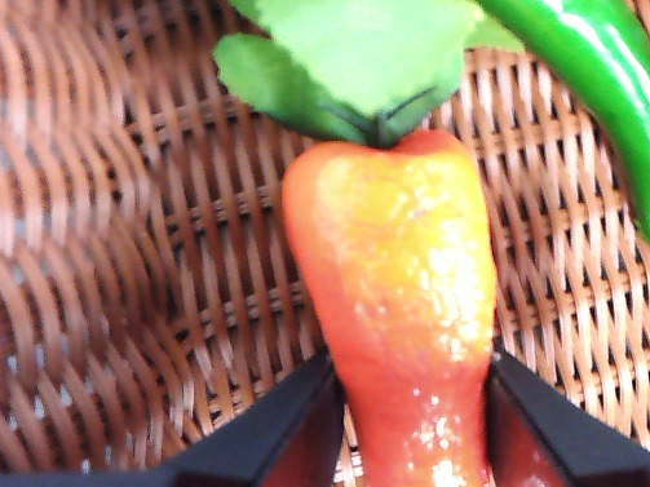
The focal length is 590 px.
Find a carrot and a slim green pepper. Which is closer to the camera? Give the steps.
Carrot: at (389, 314), depth ≈ 9.8 cm
Slim green pepper: at (573, 44), depth ≈ 12.8 cm
Comparison: 9.8 < 12.8
Closer: carrot
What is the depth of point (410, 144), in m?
0.10
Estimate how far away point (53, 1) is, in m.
0.12
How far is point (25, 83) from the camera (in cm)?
11.1
